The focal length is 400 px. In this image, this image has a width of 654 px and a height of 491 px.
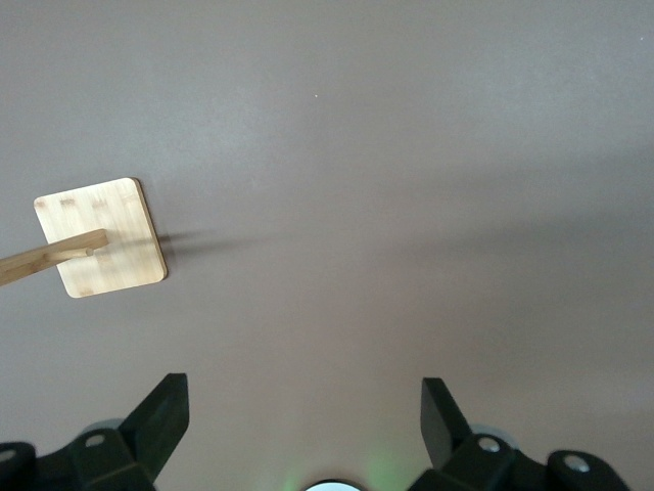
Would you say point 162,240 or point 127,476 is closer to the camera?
point 127,476

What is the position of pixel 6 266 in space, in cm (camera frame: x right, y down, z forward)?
(-33.3, 1.7, 40.5)

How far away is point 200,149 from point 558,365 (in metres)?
0.644

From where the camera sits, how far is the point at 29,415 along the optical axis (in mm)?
673

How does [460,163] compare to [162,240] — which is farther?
[162,240]

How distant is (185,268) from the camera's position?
60.7cm

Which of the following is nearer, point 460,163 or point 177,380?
point 177,380

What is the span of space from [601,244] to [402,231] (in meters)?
0.297

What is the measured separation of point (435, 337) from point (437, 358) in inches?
1.48

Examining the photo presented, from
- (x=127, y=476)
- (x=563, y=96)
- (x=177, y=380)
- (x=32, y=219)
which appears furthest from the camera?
(x=32, y=219)

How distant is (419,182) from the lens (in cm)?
56.9

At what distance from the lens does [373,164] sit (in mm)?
565

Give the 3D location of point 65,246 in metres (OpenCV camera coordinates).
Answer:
(-0.327, -0.005, 0.487)

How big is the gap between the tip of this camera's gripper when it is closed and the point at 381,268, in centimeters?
44.5

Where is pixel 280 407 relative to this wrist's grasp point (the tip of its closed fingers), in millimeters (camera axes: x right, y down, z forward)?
(-72, 200, 494)

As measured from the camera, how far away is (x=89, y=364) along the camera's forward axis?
649 mm

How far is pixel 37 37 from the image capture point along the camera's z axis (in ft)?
1.764

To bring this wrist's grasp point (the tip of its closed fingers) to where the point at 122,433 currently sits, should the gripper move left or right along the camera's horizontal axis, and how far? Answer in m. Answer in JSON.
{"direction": "left", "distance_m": 0.051}

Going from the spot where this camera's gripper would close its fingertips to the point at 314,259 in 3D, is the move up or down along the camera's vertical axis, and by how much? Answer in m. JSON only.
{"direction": "up", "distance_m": 0.048}

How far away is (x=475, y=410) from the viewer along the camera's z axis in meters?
0.650

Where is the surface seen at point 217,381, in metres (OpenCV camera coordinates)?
(-0.186, 0.216, 0.649)

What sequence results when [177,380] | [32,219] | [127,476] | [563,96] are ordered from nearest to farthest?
[127,476]
[177,380]
[563,96]
[32,219]

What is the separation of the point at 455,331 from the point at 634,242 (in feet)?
0.958

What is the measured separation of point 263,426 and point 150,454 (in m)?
0.597

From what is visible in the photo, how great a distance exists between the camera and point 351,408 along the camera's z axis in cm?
65.5

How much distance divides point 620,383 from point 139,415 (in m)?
0.753

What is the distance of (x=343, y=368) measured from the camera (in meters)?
0.639
